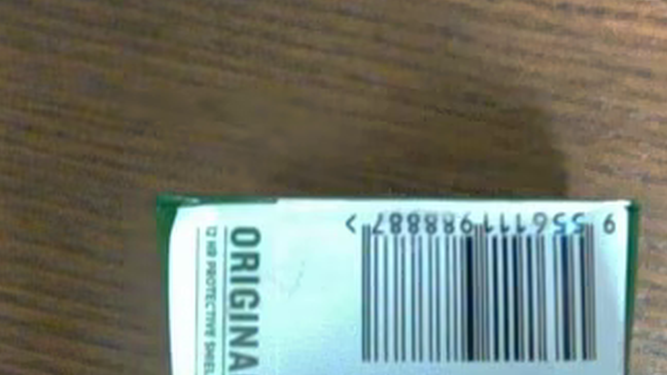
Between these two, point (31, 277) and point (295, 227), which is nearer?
point (295, 227)

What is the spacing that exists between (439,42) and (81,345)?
0.245ft

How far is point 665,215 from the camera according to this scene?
0.323 ft

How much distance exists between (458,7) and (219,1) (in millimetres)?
38

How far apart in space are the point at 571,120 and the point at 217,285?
6.0cm

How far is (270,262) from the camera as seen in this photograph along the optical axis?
0.243 feet

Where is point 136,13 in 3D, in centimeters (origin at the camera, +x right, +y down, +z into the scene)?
(-3.1, -2.8, 11.0)

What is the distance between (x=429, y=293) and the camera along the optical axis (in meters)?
0.072

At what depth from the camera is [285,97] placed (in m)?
0.107

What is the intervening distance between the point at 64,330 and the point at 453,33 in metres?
0.078

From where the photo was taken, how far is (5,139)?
0.368ft

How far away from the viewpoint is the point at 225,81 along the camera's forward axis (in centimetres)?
10.9

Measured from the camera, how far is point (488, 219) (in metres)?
0.073

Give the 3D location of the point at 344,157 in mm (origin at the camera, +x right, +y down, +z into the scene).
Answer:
(2, -5, 105)

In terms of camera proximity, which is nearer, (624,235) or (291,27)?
(624,235)

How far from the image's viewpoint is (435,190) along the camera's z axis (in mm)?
102

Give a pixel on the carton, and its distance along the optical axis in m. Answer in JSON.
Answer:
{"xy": [398, 338], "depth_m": 0.072}
